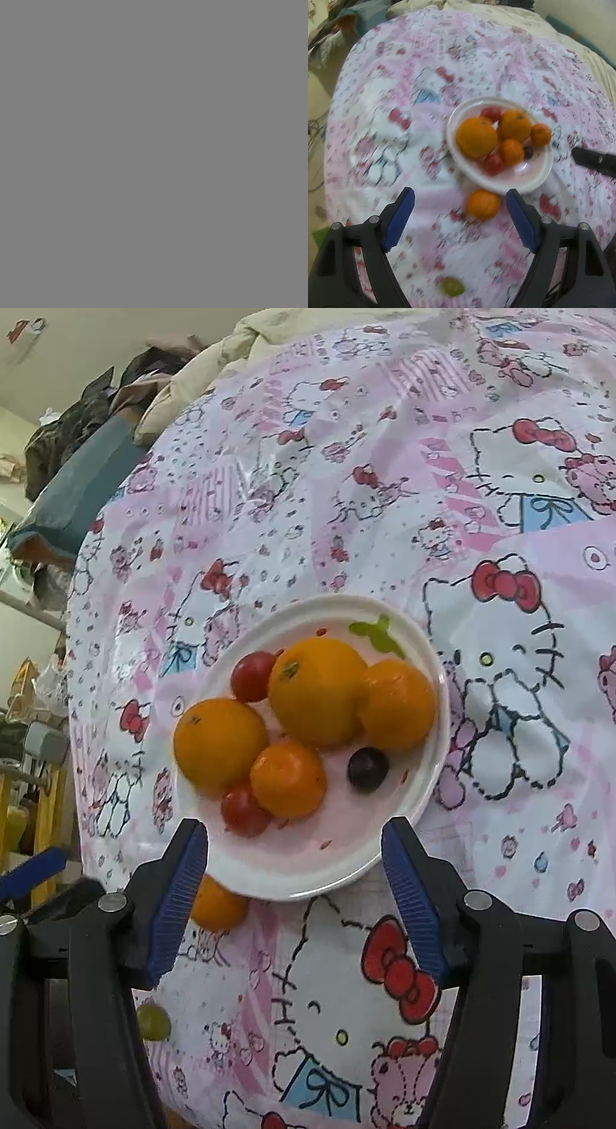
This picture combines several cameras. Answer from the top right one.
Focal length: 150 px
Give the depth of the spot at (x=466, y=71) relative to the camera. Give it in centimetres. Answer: ~30.5 cm.
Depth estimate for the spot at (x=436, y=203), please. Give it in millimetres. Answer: ~191 mm.
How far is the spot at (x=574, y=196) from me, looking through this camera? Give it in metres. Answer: ~0.211 m.
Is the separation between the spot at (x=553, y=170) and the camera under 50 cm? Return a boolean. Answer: True
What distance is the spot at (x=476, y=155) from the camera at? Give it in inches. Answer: ~8.4 in.
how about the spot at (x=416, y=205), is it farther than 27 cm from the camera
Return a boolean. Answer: False
